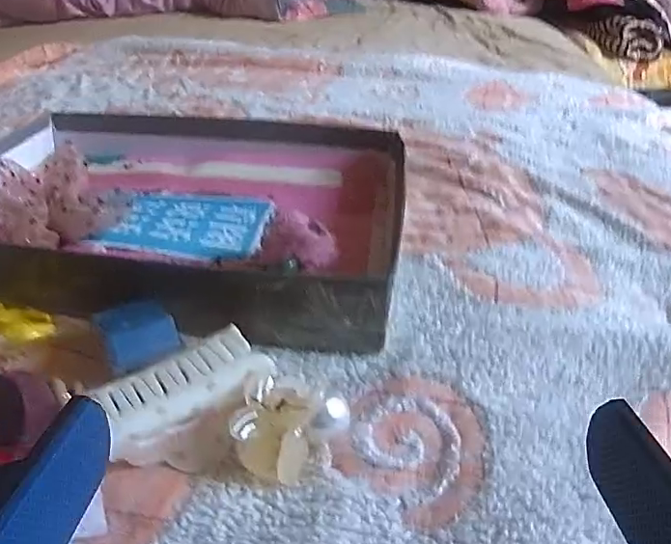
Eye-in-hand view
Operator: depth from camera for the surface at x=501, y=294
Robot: 31.3 centimetres
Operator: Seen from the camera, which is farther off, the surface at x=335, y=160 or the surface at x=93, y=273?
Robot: the surface at x=335, y=160
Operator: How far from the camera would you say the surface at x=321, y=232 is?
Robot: 30.2 centimetres
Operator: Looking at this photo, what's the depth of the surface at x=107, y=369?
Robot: 24.7 centimetres
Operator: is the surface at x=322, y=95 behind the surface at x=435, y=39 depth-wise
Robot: no
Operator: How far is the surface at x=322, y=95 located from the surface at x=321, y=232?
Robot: 41.5 centimetres
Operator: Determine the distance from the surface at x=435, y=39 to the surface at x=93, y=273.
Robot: 100.6 centimetres
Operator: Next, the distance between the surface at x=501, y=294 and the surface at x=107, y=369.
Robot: 20.4 centimetres
